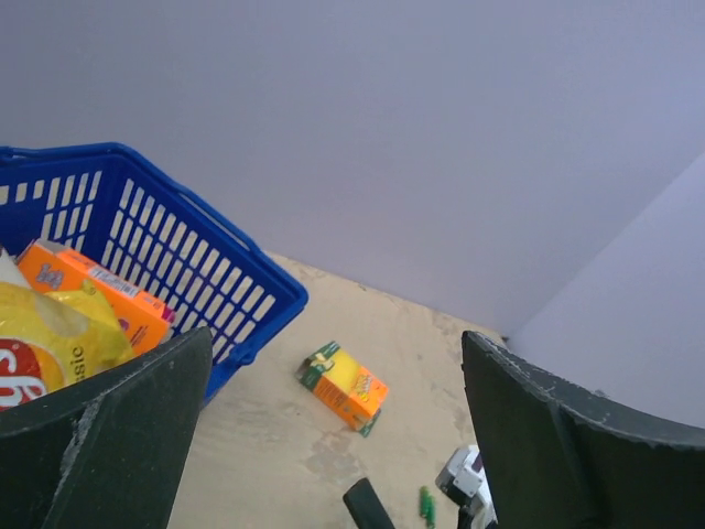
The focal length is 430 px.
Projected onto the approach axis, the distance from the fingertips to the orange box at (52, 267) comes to 0.200 metres.
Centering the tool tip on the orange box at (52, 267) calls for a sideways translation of 0.292 metres to the left.
